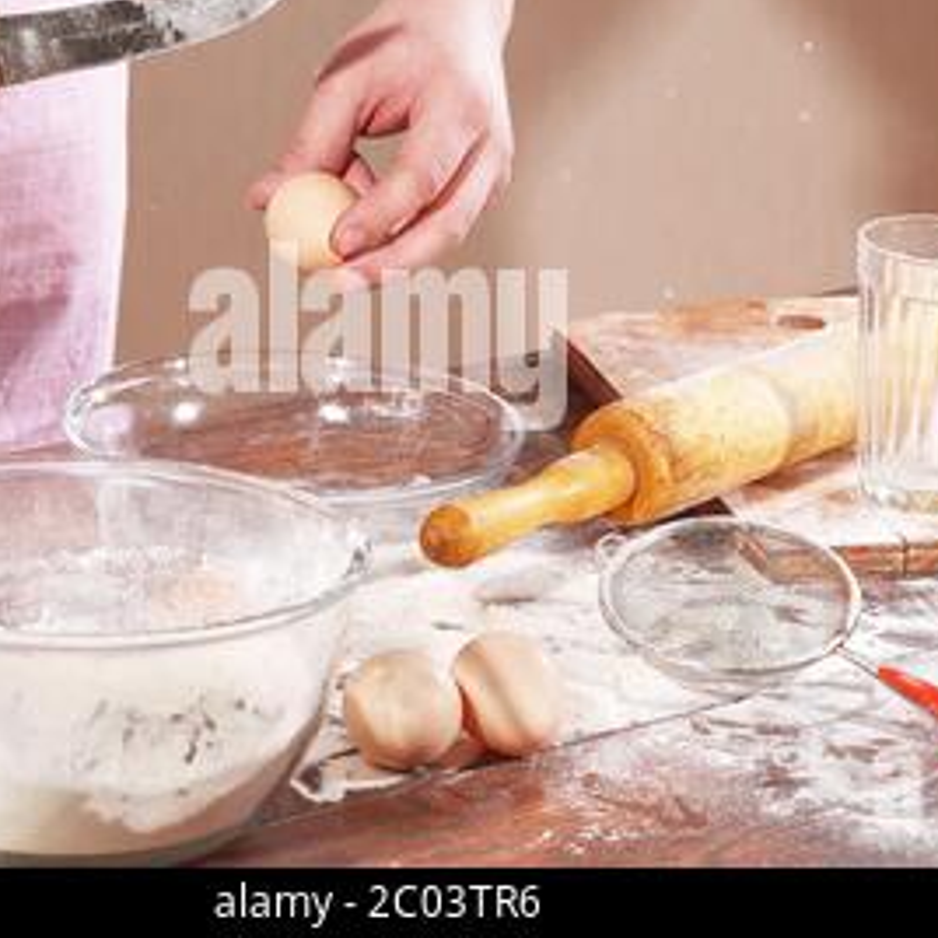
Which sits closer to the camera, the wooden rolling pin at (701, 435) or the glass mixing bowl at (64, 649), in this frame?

glass mixing bowl

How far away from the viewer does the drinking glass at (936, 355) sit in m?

1.7

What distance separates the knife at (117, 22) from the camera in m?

1.8

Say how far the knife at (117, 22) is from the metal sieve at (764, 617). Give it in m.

0.4

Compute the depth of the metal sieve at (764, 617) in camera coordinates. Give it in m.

1.6

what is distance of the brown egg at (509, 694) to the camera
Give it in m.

1.5

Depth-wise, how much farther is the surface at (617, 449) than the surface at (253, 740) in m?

0.3

